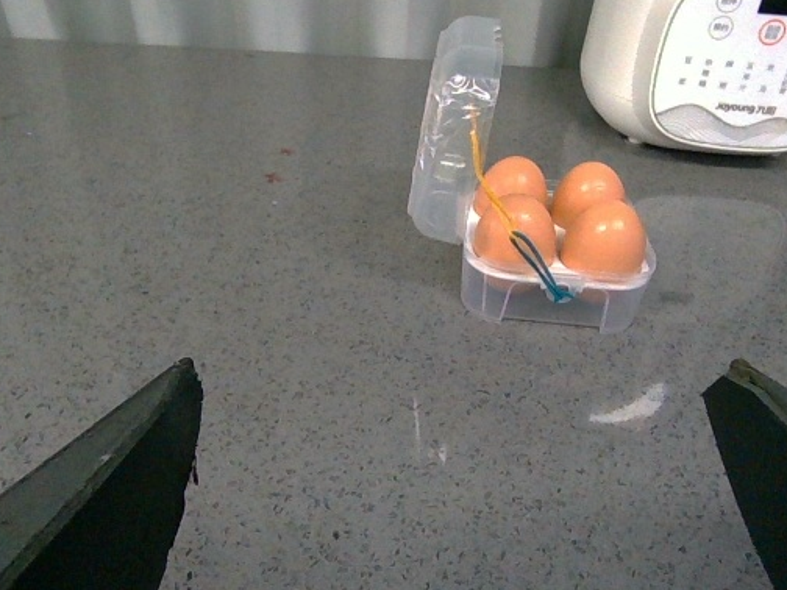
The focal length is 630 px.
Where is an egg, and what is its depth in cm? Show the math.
Pixel: (606, 238)
Endpoints: (564, 238), (645, 238)
Span in pixels = 645 - 564 = 81 px
True span ~ 4.0 cm
Distance = focal length * true span / span in pixels = 630 * 4.0 / 81 = 31.1 cm
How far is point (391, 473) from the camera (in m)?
0.247
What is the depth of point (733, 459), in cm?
9.5
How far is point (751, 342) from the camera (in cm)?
32.7
